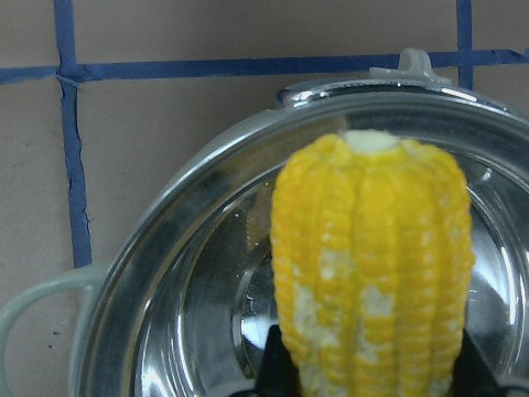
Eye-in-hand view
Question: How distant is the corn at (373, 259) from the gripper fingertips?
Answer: From the fingertips, the distance to the corn at (373, 259) comes to 4.6 centimeters.

